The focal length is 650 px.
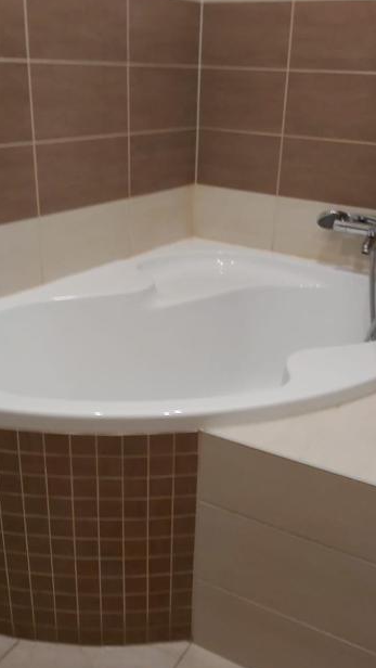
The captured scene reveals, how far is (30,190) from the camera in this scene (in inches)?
67.0

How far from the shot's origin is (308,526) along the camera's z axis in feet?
3.91

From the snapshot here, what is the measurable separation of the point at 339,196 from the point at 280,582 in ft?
4.08

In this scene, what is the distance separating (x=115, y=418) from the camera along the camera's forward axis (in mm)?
1198

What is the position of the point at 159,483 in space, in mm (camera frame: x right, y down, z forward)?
(-55, 292, 1261)

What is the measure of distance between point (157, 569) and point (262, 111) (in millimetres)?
1454

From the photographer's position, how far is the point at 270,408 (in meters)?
1.26

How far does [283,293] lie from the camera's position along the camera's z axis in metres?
2.08

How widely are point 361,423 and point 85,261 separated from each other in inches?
39.8

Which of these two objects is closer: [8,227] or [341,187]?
[8,227]

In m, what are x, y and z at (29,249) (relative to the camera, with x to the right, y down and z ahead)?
(-0.43, -0.23, 1.75)

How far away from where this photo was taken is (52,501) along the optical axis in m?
1.27

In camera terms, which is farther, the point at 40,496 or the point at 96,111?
the point at 96,111

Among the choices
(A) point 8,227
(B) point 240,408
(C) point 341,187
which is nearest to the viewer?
(B) point 240,408

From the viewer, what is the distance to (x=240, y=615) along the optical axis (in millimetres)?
1336

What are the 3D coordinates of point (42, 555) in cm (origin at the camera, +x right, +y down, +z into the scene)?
(-30, 46, 134)

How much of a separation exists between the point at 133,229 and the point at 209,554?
1133mm

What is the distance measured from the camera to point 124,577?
4.43 feet

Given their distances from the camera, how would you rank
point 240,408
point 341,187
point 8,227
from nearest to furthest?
point 240,408 → point 8,227 → point 341,187

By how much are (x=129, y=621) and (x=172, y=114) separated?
1.53 m

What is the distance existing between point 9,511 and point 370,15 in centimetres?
161

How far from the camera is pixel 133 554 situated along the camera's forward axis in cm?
133

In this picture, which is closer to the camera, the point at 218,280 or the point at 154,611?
the point at 154,611
